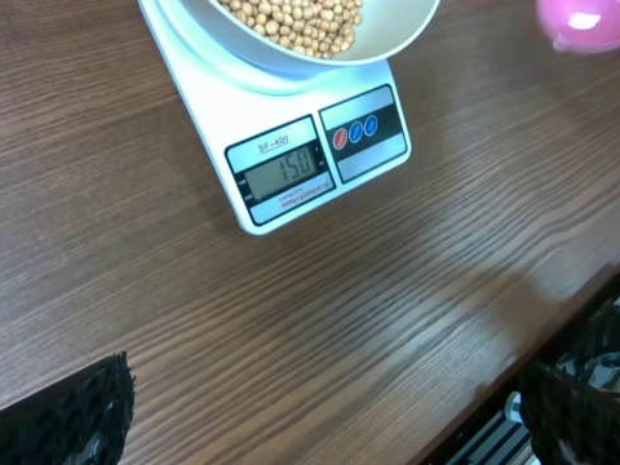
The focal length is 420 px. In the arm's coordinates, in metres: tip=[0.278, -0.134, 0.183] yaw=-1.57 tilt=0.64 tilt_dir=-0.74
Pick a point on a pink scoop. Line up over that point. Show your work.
Pink scoop: pixel (589, 26)
Where the gripper would land: (198, 285)
Offset right in the picture ≈ 0.231 m
Offset up in the picture ≈ 0.173 m
Picture right, in the arm's axes = (cos(yaw), sin(yaw)) = (cos(-1.57), sin(-1.57)) = (0.001, -1.000)
Picture up, in the arm's axes = (-sin(yaw), cos(yaw)) = (1.000, 0.001)
Move = offset right × picture right + offset up × picture up = 0.231 × (0.001, -1.000) + 0.173 × (1.000, 0.001) = (0.173, -0.231) m
New position = tip + move = (0.278, -0.134) + (0.173, -0.231) = (0.451, -0.365) m
Distance to move = √(0.173² + (-0.231)²) = 0.289 m
Already lined up (within 0.02 m)? 0.289 ≥ 0.02, so no
